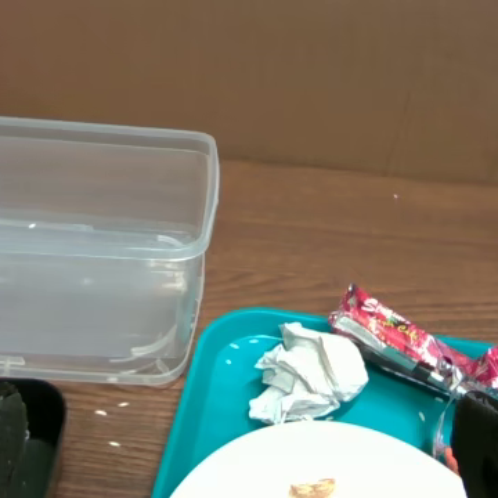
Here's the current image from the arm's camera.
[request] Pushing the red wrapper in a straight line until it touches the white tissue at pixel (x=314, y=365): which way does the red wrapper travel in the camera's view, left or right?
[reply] left
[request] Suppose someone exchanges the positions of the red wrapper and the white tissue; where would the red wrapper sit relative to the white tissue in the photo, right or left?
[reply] left
